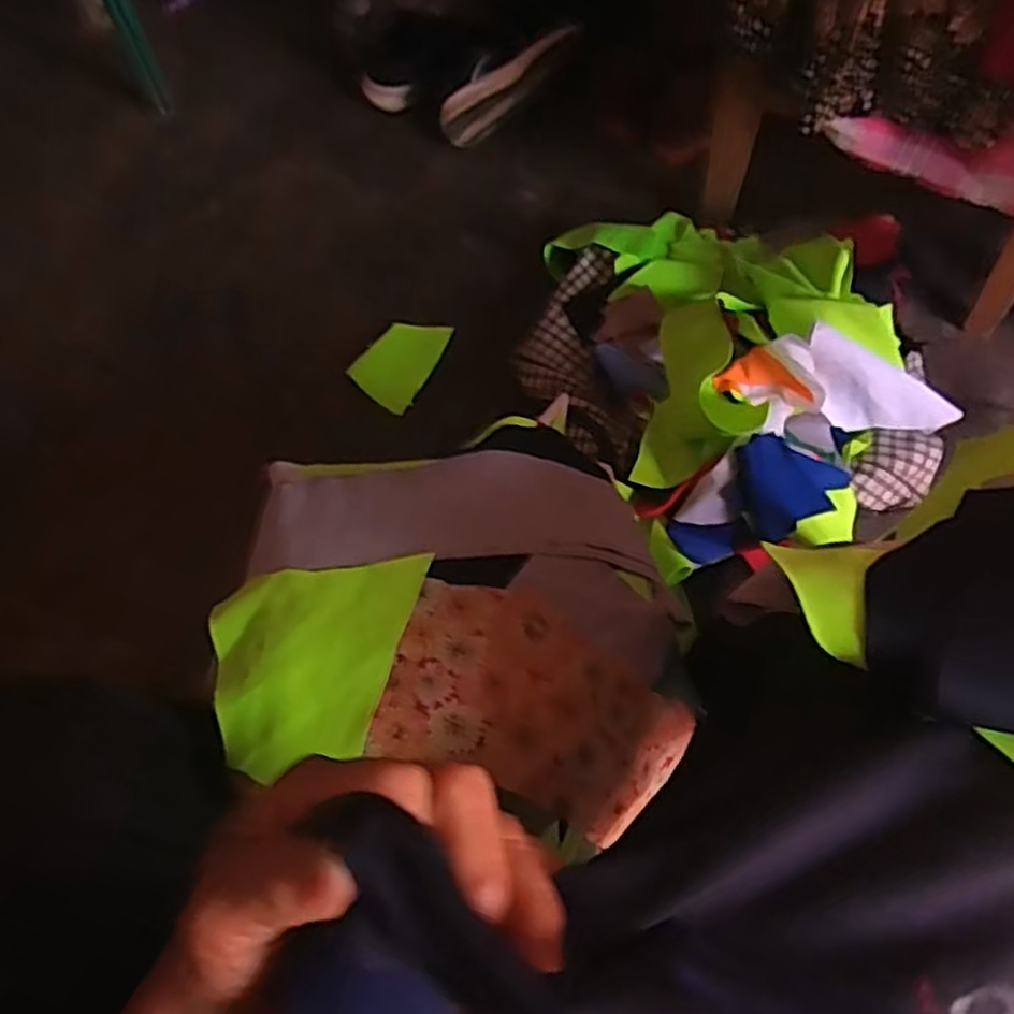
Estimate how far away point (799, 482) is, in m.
0.754
